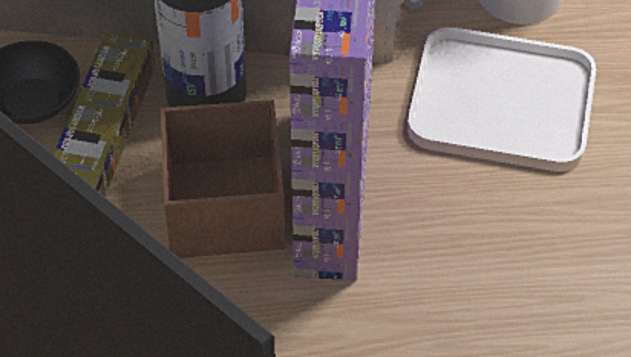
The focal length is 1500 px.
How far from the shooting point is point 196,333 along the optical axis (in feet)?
2.354

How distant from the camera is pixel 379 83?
143.3 centimetres

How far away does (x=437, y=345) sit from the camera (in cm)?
126.0

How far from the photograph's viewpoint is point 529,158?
136.3 cm

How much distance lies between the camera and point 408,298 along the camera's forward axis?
1.288m

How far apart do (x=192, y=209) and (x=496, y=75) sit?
0.350 meters

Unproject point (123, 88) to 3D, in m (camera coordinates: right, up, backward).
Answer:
(-0.175, 0.082, -1.380)

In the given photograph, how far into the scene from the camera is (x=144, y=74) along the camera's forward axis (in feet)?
4.627

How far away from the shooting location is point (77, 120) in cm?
135.7

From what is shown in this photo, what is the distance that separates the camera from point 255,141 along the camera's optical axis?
4.449 ft

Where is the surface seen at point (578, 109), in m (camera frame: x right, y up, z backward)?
(0.248, 0.065, -1.410)
